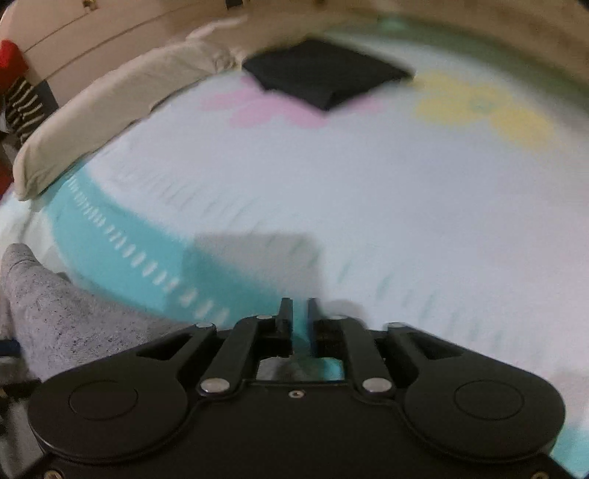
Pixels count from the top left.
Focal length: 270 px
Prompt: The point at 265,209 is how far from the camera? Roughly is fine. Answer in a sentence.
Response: The point at 265,209 lies at roughly 23 cm from the camera.

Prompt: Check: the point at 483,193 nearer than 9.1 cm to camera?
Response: No

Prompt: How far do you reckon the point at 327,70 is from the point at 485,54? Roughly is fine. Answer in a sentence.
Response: Measured point to point, the point at 327,70 and the point at 485,54 are 59 cm apart.

